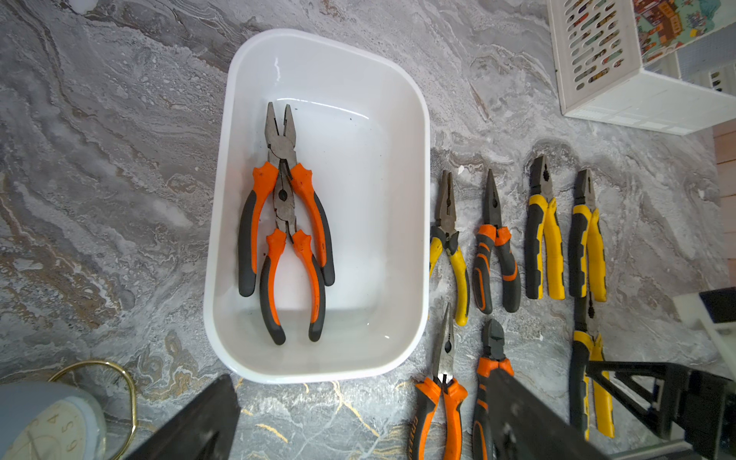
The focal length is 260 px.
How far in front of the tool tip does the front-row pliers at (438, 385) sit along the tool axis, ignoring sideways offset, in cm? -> 10.3cm in the pointing direction.
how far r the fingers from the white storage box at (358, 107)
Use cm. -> 25.4cm, roughly.
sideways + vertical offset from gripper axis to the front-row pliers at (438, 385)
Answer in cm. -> Shift 7.6cm right and 15.2cm down.
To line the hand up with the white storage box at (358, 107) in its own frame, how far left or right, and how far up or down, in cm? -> It's 0.3cm left and 7.7cm up.
